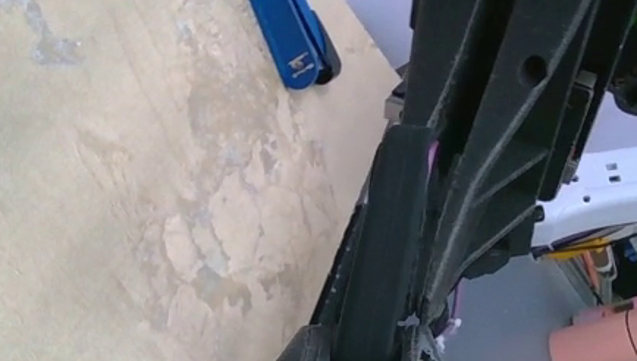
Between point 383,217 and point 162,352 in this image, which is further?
point 162,352

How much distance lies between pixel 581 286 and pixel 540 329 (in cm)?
22.8

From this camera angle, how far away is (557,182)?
0.735ft

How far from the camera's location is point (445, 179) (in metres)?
0.186

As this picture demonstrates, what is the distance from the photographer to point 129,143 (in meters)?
0.416

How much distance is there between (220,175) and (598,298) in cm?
78.3

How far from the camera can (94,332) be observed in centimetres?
34.9

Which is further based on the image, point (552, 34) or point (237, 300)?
point (237, 300)

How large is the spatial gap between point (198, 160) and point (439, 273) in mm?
295

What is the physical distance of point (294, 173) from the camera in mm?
529

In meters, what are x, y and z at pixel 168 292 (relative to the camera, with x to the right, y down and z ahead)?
(-0.090, 0.069, 0.393)

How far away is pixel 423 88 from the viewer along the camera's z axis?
0.190 metres

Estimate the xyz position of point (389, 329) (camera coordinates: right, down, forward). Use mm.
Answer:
(14, 28, 118)

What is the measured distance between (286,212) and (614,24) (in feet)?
1.091

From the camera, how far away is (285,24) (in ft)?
1.849

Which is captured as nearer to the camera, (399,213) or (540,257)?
(399,213)

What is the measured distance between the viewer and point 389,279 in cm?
12.4

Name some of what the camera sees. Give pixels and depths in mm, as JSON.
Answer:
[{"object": "phone", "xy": [379, 241], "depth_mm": 130}]
